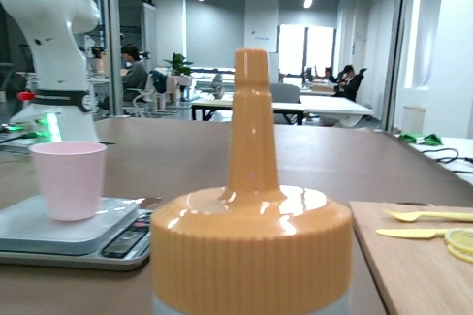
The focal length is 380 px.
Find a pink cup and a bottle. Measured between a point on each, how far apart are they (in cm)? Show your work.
Pink cup: pixel (70, 168), depth ≈ 40.9 cm
Bottle: pixel (250, 253), depth ≈ 7.6 cm
Offset in the image plane ≈ 23.8 cm
Depth offset = 40.9 - 7.6 = 33.3 cm
Distance = √(offset in the image plane² + depth offset²) = √(23.8² + 33.3²) = 40.9 cm
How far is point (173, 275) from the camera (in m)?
0.081
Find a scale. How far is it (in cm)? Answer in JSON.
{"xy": [20, 234], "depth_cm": 40.0}
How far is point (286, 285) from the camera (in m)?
0.078
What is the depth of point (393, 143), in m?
1.357
